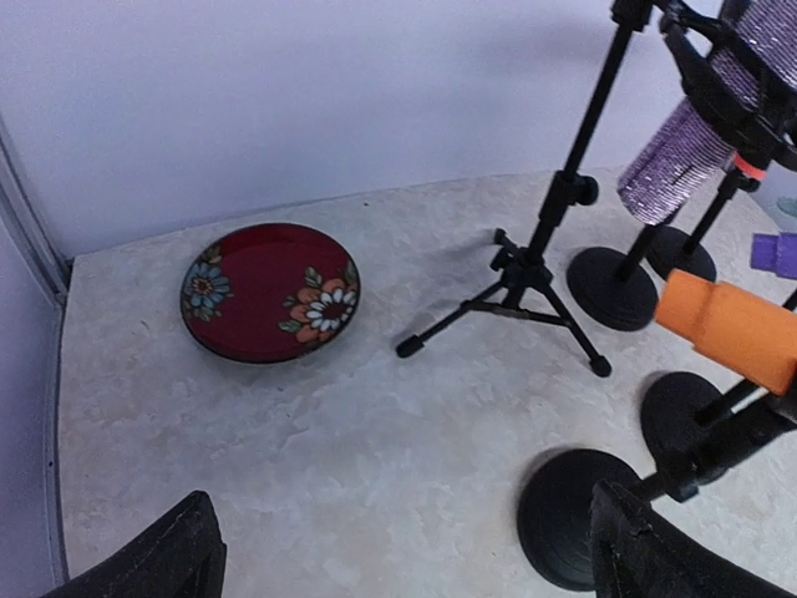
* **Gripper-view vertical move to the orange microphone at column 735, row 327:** Up.
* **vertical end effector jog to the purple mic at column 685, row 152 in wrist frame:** Up: 7.4cm.
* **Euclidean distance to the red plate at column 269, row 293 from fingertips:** 31.3cm.
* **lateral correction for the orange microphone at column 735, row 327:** Right.
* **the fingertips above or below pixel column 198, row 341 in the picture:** Below.
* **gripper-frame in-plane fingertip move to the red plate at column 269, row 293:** Left: 11.5cm, down: 7.4cm.
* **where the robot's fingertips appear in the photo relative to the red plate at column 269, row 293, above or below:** Below.
